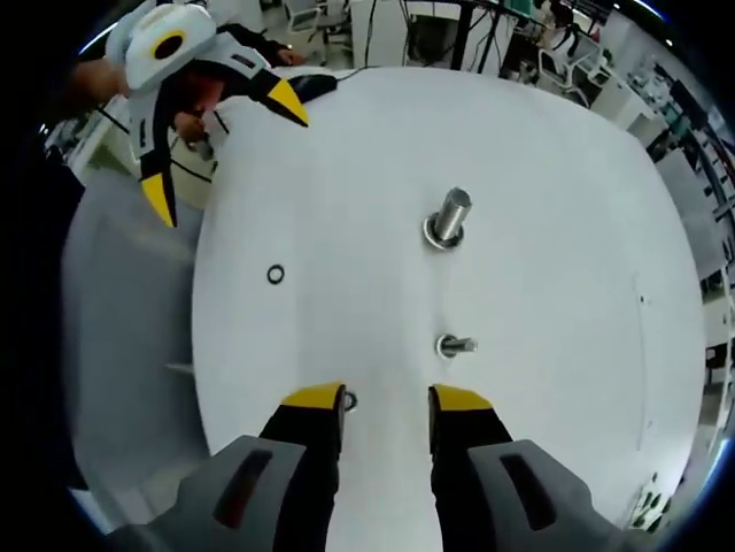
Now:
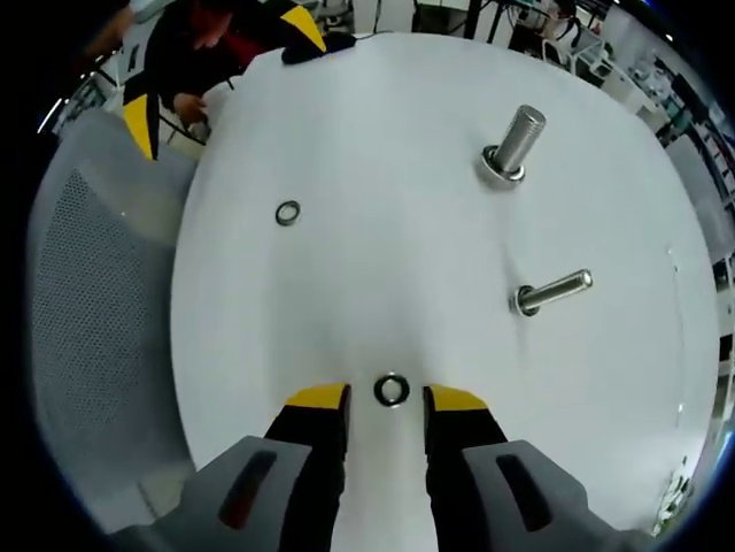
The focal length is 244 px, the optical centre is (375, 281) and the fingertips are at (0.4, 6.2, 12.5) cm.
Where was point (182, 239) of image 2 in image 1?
[196, 282]
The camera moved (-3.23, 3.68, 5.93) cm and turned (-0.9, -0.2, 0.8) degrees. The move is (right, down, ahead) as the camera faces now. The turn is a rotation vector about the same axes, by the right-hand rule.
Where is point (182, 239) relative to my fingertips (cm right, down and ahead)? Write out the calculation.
In image 1: (196, 282)
Lens distortion: too large to triangulate
Estimated depth ≈ 15.3 cm
Right of the camera ≈ -16.1 cm
Down from the camera ≈ -3.4 cm
From the fingertips = (right, down, depth) − fingertips = (-16.1, -3.4, 15.3) − (0.4, 6.2, 12.5) = (-16.5, -9.6, 2.8) cm
Between the fingers? no
